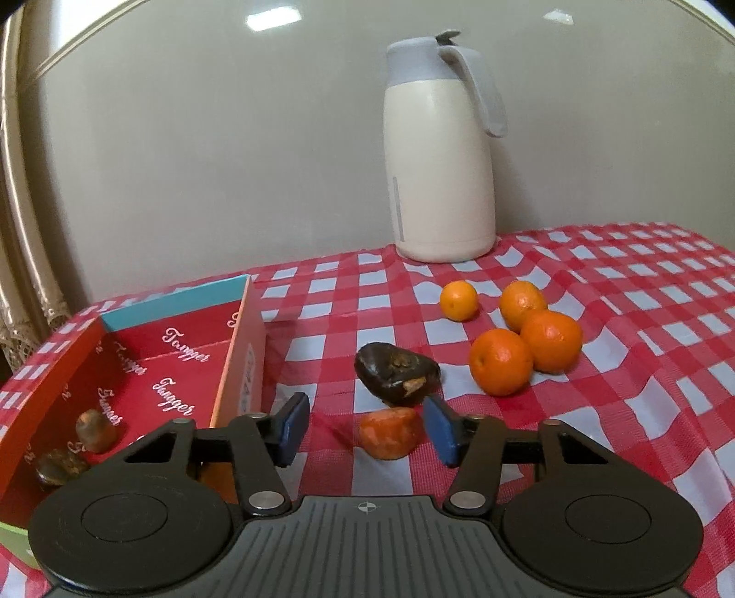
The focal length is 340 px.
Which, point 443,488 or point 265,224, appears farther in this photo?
point 265,224

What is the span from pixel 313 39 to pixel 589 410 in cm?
53.2

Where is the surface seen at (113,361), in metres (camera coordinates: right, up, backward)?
(-0.245, -0.041, -0.264)

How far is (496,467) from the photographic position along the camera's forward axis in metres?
0.072

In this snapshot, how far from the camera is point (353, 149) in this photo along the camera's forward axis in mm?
446

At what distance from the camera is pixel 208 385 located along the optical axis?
24.0 centimetres

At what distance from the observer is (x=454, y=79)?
0.292 m

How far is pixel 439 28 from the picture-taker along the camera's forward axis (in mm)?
355

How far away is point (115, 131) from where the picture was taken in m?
0.402

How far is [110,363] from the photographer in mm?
259

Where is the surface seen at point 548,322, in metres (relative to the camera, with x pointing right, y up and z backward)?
(0.110, -0.003, -0.190)

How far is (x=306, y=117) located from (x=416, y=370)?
405 mm

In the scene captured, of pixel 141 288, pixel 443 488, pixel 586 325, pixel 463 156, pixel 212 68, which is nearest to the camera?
pixel 443 488

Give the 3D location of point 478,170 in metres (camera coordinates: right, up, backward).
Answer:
(0.122, 0.163, -0.341)

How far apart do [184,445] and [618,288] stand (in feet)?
1.201

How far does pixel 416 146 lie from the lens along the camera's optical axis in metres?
0.330

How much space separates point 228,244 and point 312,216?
14.2 centimetres

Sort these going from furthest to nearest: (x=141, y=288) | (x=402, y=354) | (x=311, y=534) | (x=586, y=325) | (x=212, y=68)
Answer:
(x=141, y=288)
(x=212, y=68)
(x=586, y=325)
(x=402, y=354)
(x=311, y=534)

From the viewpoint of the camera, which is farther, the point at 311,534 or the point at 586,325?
the point at 586,325

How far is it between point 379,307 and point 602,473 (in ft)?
0.868

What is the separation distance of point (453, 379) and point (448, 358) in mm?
25

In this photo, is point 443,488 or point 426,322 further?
point 426,322

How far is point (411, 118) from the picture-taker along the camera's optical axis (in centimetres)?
31.8
